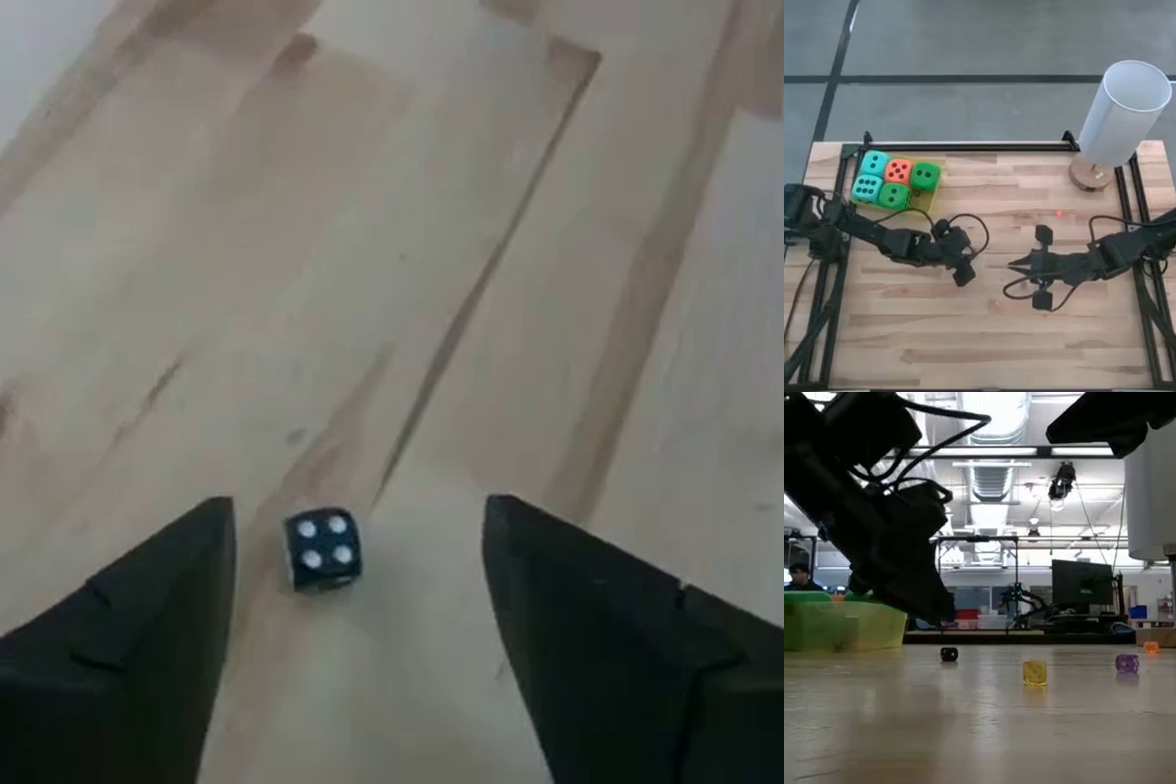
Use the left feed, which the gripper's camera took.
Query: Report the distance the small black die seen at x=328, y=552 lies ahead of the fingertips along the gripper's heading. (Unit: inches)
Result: Roughly 1.0 inches ahead of the tips.
